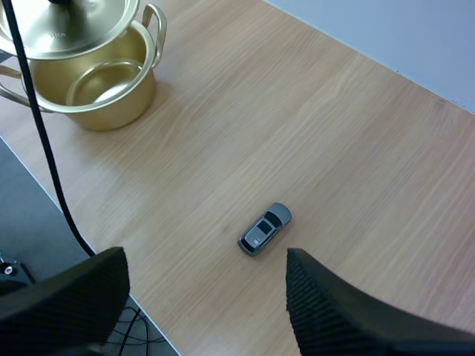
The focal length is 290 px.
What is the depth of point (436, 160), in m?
0.349
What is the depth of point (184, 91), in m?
0.414
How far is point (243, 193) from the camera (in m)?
0.345
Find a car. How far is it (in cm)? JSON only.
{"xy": [253, 241], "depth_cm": 30.0}
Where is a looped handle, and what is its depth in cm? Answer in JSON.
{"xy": [159, 47], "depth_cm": 36.1}
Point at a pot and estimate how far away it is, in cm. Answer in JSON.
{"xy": [102, 88], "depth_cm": 41.9}
